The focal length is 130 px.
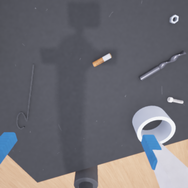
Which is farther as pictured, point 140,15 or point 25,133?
point 25,133

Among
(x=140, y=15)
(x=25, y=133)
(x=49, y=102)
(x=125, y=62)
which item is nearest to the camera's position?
(x=140, y=15)

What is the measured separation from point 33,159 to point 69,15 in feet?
1.468

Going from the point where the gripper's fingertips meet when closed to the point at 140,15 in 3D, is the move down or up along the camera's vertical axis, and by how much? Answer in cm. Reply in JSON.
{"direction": "up", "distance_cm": 18.3}

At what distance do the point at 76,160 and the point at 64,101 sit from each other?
9.13 inches

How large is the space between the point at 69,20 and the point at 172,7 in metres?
0.203

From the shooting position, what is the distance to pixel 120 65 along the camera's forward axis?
11.94 inches

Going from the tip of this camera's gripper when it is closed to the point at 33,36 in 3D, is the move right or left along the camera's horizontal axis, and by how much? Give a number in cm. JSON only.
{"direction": "left", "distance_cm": 11.8}

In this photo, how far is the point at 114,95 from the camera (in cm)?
33.7

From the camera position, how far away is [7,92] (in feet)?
1.094

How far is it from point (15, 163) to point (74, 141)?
138.9 centimetres

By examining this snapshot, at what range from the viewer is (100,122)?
377 mm

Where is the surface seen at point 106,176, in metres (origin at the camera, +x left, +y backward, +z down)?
(-0.146, -1.492, 0.934)

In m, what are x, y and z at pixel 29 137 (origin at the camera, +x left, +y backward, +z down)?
(0.195, -0.402, 0.133)

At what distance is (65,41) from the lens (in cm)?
28.0

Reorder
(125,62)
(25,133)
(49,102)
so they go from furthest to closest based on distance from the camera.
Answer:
(25,133)
(49,102)
(125,62)

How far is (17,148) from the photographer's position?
0.424 m

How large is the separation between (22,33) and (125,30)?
0.212 meters

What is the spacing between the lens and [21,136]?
40.0 cm

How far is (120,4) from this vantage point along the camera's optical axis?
0.250 m

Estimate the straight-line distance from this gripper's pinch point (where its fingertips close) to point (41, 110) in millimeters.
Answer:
303

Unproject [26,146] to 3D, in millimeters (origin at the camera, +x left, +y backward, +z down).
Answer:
(215, -420, 169)

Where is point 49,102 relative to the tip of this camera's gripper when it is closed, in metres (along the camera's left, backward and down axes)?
(0.107, -0.259, -0.007)

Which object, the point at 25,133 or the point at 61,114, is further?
the point at 25,133

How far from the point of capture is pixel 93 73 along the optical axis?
31.2 centimetres

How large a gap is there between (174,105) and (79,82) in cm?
26.1
